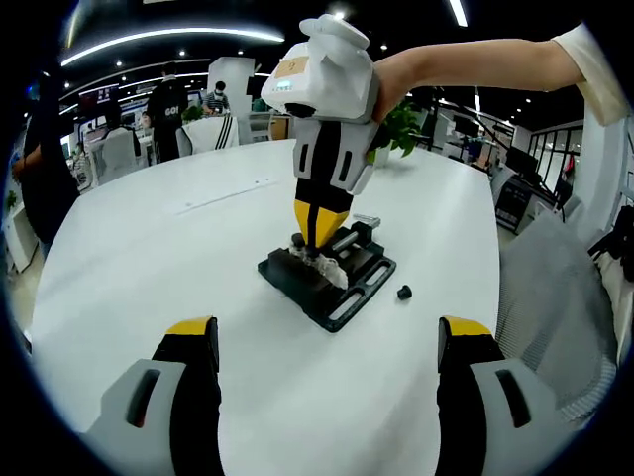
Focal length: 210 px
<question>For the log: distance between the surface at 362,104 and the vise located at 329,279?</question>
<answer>about 16.4 centimeters</answer>
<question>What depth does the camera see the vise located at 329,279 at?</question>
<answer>about 21.1 centimeters</answer>
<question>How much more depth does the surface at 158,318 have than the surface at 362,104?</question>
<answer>about 4.4 centimeters</answer>
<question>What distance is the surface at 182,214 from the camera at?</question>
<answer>about 36.7 centimeters</answer>
